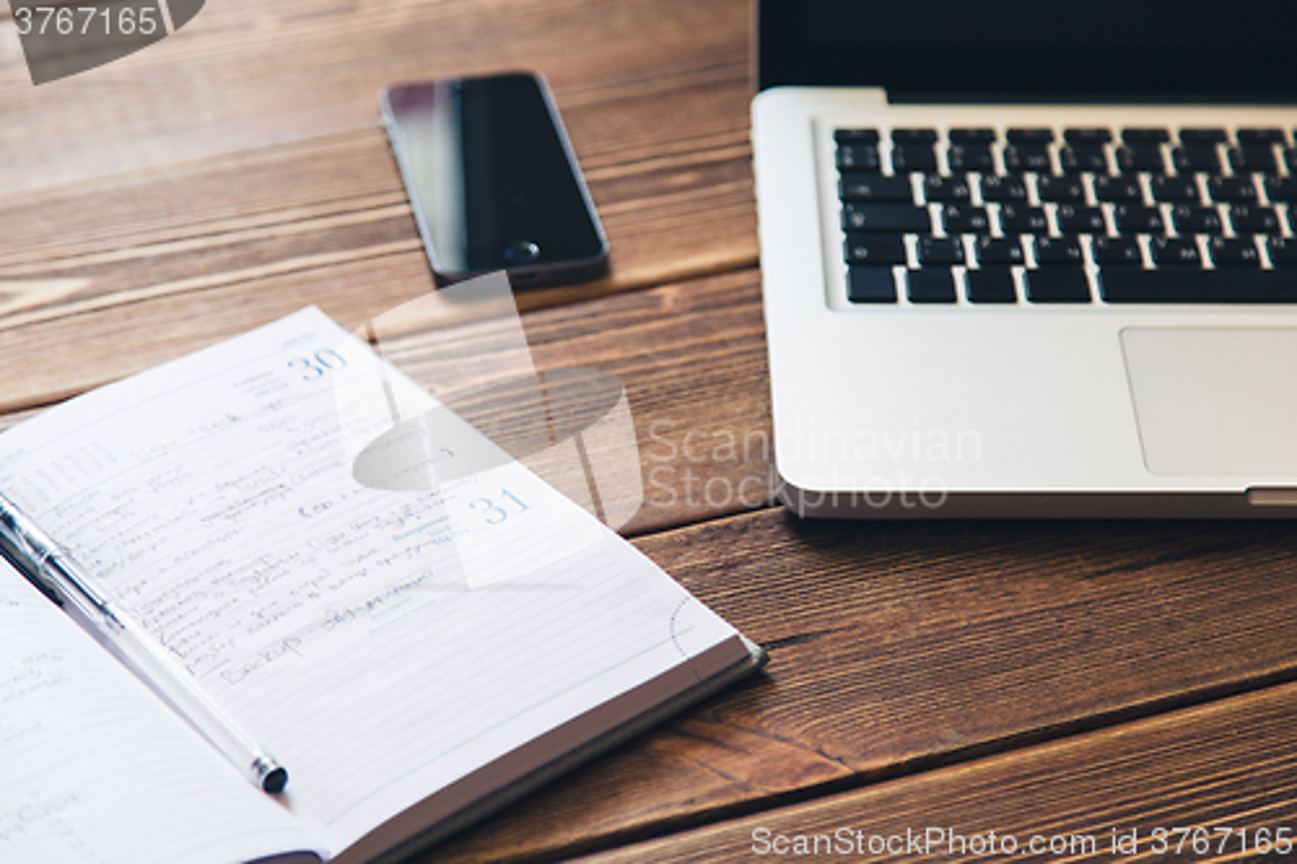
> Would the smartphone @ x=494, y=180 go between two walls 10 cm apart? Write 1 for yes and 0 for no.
1
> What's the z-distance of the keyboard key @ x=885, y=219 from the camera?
~55.3 cm
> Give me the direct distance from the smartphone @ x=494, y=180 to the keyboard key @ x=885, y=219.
~13.9 cm
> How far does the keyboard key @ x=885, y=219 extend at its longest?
~2.8 cm
